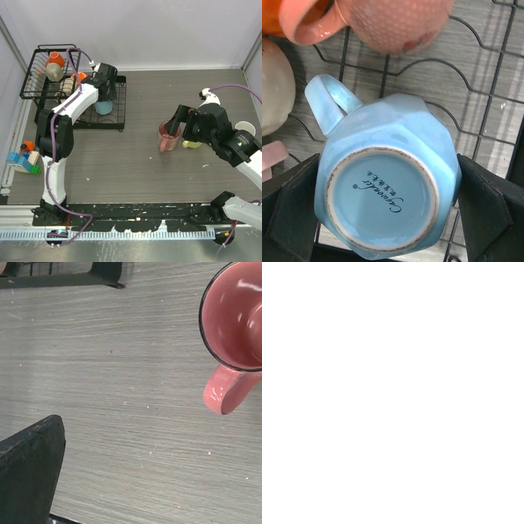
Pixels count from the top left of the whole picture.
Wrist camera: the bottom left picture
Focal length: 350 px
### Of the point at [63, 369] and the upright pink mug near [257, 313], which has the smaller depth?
The upright pink mug near [257, 313], it seems.

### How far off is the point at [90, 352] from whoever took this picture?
That's 48.4 centimetres.

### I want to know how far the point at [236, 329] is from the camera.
It's about 32.8 centimetres away.

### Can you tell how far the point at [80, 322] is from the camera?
Depth: 49.2 centimetres.

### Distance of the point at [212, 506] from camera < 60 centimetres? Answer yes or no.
yes

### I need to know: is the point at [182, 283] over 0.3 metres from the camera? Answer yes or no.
yes

